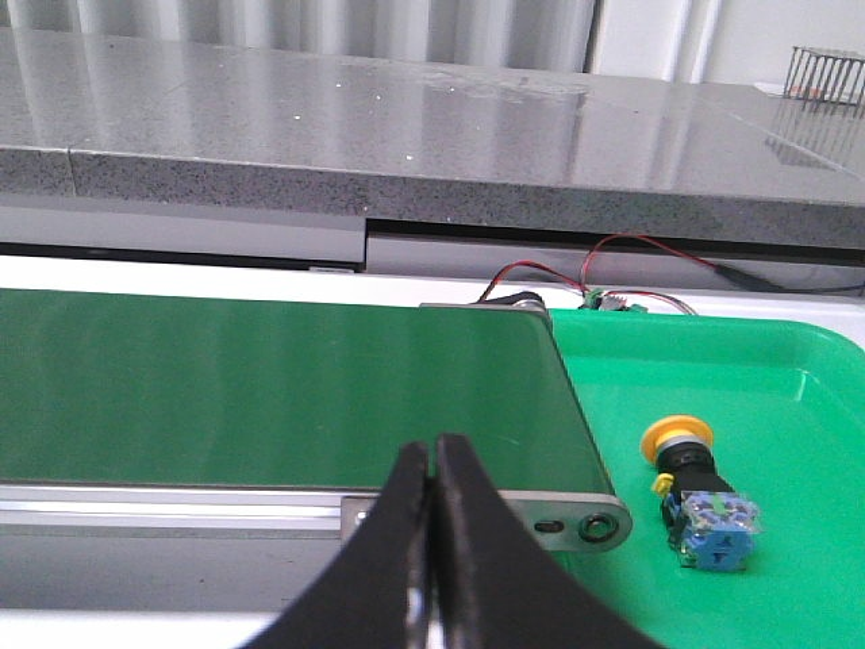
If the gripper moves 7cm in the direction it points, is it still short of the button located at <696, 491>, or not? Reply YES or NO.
YES

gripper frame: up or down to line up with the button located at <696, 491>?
In gripper coordinates, the vertical direction toward the button located at <696, 491> is down.

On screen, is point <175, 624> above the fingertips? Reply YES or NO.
NO.

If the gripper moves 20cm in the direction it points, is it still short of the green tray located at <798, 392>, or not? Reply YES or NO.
YES

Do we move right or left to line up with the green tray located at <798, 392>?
My answer: right.

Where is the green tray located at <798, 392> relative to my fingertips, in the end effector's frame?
The gripper should go 24.8cm to the right, 14.4cm down and 31.4cm forward.

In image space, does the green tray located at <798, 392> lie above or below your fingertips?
In the camera image, the green tray located at <798, 392> is above the fingertips.

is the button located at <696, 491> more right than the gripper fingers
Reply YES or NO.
YES

